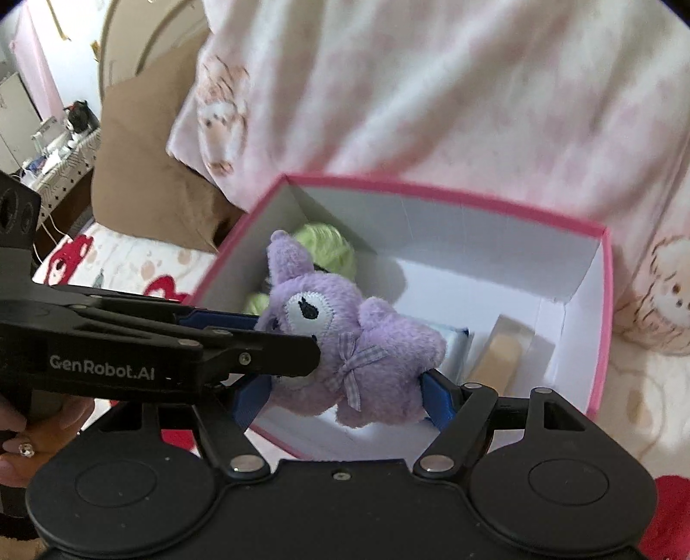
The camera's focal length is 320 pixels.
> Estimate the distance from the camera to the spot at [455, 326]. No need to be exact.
0.27 m
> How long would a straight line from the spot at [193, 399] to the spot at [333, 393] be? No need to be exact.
0.07 m
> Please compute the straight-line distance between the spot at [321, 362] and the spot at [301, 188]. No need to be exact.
0.21 m
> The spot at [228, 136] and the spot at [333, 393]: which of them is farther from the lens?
The spot at [228, 136]
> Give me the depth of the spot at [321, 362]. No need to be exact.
0.13 m
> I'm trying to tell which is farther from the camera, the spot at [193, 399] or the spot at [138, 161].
The spot at [138, 161]
